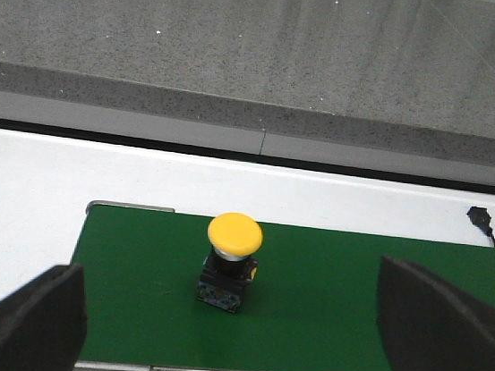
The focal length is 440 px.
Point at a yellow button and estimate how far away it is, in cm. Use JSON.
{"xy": [234, 233], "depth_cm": 29.9}
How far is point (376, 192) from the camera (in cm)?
60.5
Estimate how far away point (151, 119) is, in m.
0.572
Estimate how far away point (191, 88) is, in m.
0.545
